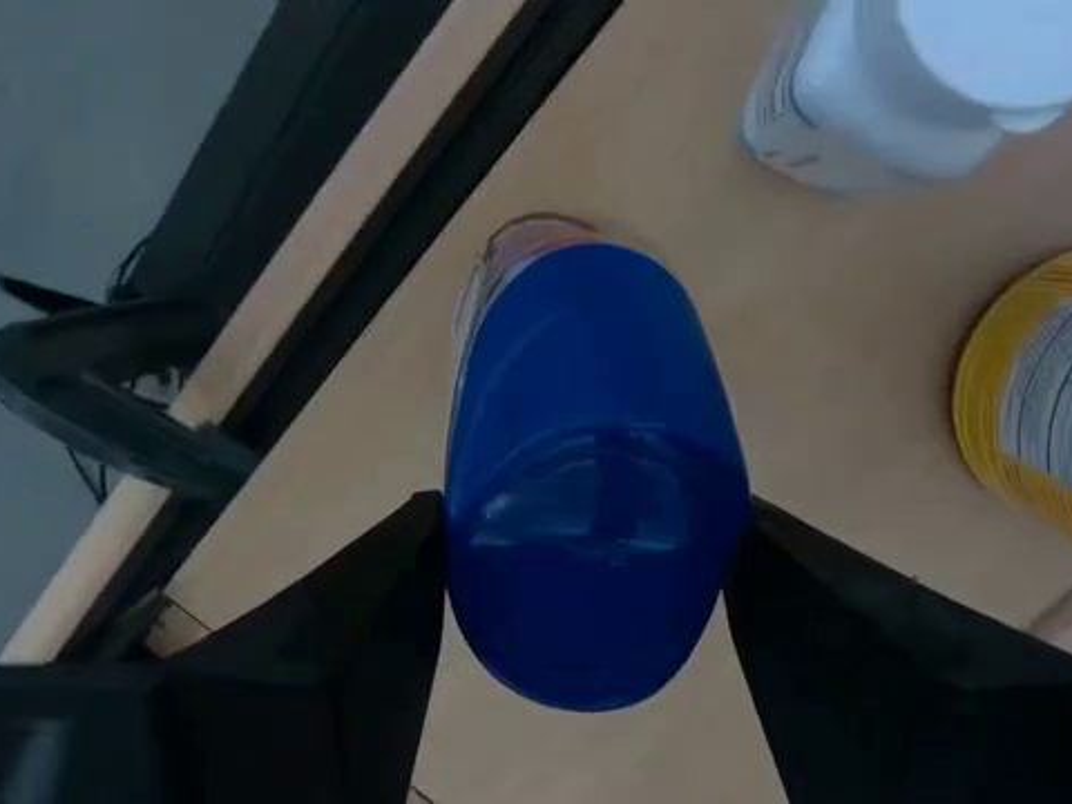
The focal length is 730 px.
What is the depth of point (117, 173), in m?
1.098
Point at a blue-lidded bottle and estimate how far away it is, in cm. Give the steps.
Location: (595, 487)
Edges: (447, 462), (742, 462)
Apparent size = 742 - 447 = 295 px
Real size ≈ 3.9 cm
Depth = focal length × real size / apparent size = 730 × 3.9 / 295 = 9.7 cm
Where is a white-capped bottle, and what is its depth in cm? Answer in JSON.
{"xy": [903, 81], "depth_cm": 10.5}
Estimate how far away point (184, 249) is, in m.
0.587
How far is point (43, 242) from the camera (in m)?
1.135
